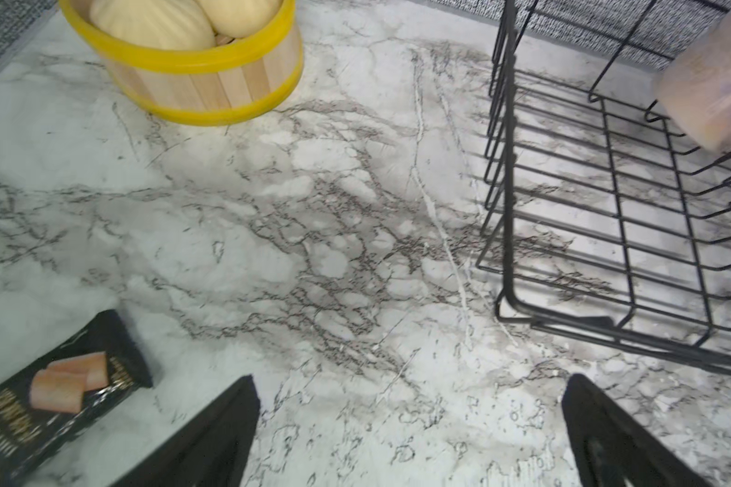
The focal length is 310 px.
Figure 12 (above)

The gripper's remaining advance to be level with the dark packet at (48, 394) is 4.1 centimetres.
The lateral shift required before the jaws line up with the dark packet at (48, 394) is 18.4 centimetres to the left.
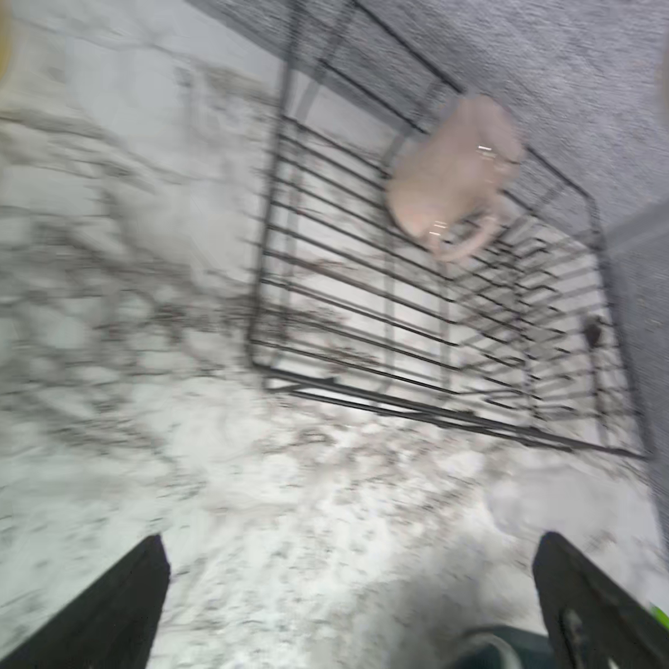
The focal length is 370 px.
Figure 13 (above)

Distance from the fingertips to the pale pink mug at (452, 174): 33.6 centimetres.
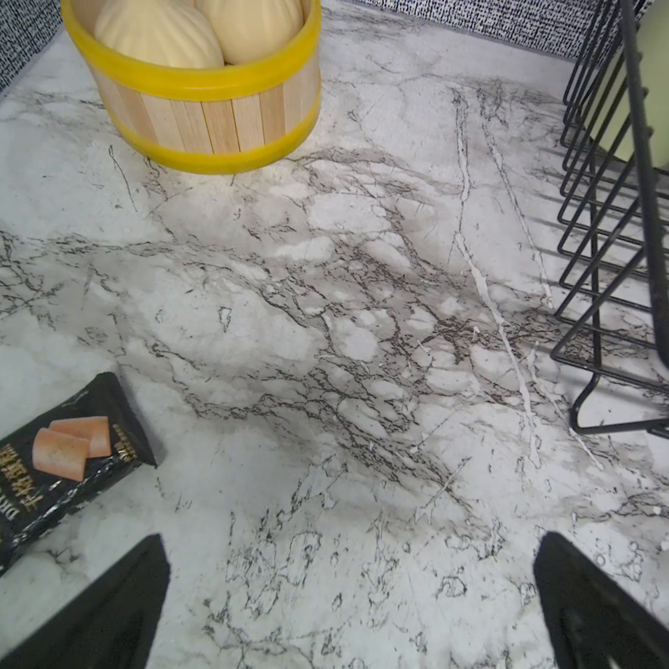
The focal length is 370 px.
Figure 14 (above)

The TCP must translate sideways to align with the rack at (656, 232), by 10.6 centimetres to the right.
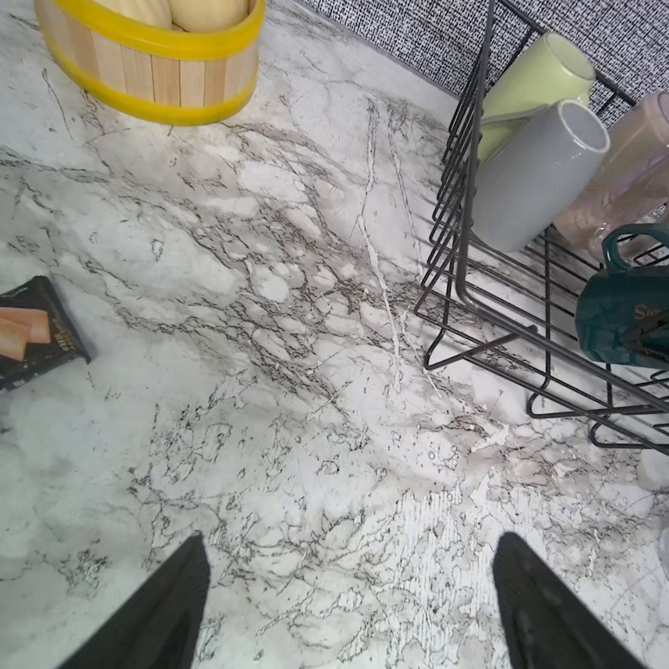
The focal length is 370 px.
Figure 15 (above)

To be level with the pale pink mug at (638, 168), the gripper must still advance 29.6 centimetres.
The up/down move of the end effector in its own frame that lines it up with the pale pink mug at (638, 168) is 6.7 centimetres up.
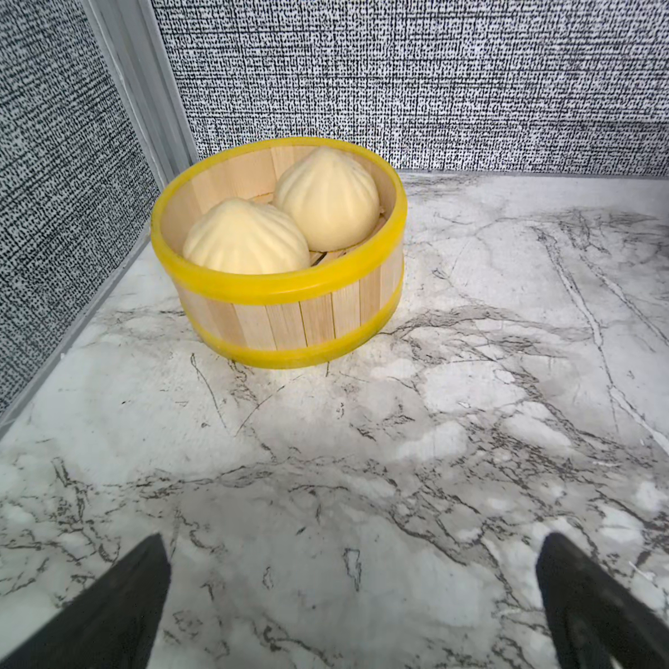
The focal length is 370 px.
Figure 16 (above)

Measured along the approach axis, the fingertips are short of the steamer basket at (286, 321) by 12.4 centimetres.
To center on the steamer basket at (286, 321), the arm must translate left.
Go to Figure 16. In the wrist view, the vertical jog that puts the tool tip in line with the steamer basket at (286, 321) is 0.5 centimetres up.
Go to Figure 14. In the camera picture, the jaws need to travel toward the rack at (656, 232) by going up.
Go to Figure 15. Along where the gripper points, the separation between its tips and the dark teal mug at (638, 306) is 19.1 centimetres.
